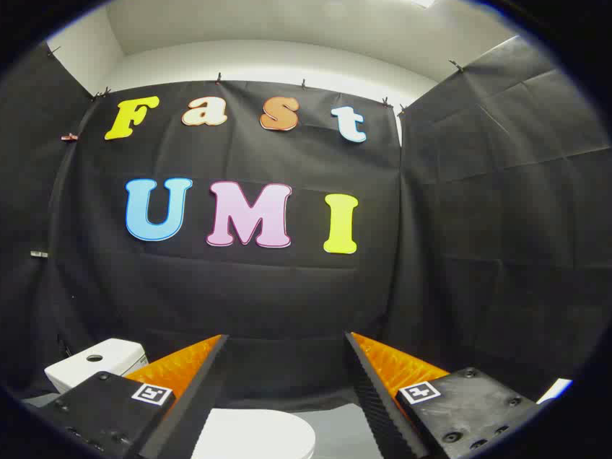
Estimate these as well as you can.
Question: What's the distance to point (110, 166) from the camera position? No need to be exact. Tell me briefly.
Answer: The image puts point (110, 166) at a depth of 84 cm.

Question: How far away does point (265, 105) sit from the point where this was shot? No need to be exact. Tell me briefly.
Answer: Point (265, 105) sits 110 cm from the camera.

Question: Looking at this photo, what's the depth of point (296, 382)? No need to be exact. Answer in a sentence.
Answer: From the viewpoint of this photo, point (296, 382) is 91 cm away.

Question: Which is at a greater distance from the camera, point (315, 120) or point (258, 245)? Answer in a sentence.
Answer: Of point (315, 120) and point (258, 245), the more distant from the viewpoint is point (315, 120).

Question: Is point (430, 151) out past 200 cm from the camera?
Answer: no

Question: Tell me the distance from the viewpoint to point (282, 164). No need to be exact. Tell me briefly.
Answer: From the lens, point (282, 164) is about 106 cm away.

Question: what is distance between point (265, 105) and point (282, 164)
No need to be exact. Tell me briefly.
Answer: The 3D distance between point (265, 105) and point (282, 164) comes to 44 cm.

